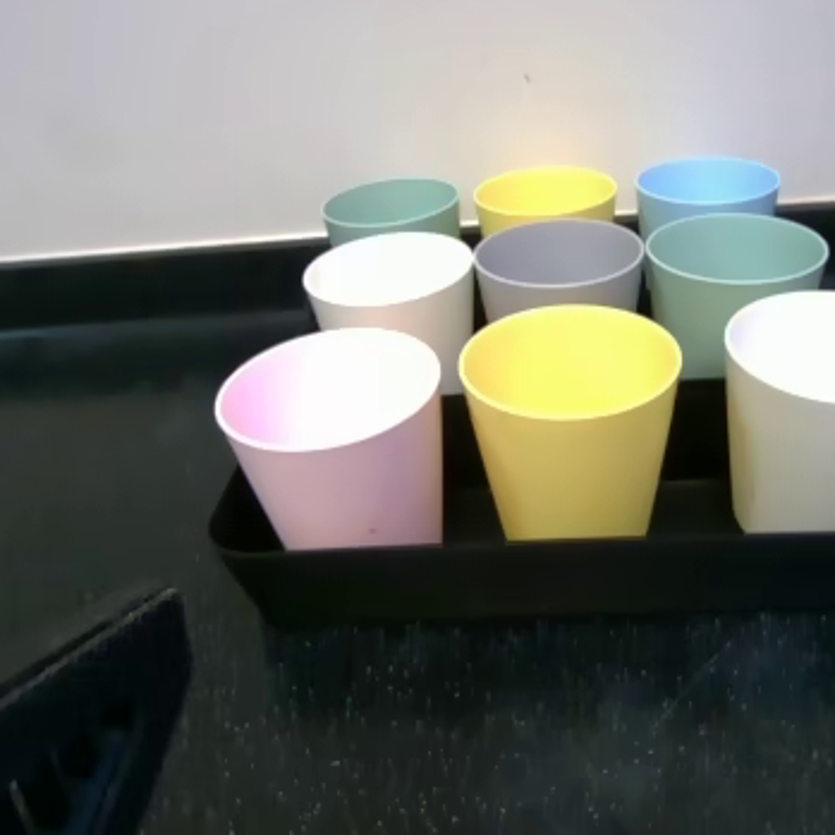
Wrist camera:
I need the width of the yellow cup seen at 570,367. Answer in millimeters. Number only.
62
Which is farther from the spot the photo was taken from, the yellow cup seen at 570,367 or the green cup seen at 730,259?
green cup
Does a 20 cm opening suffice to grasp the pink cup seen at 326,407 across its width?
Yes
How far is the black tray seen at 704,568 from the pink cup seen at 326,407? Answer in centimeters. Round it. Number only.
15
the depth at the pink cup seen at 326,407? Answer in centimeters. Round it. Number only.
29
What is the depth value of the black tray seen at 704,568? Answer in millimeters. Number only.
261
